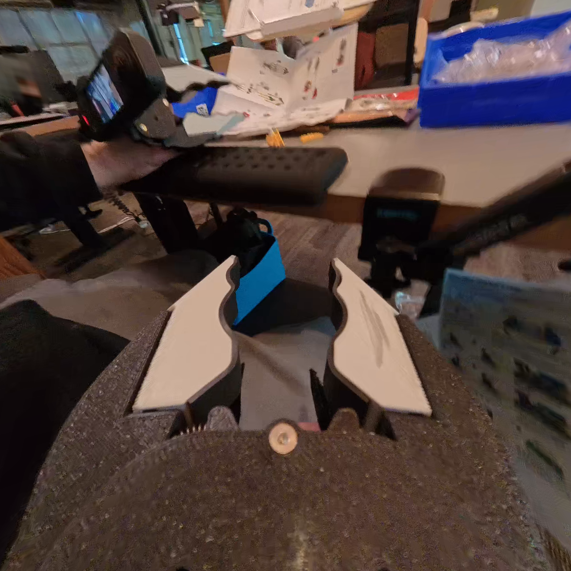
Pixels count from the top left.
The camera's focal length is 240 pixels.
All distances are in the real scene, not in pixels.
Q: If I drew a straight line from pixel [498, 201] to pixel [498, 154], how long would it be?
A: 15.7 centimeters
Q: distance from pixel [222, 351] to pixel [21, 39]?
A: 841.6 centimeters
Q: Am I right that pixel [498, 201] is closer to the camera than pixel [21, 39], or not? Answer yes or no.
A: yes
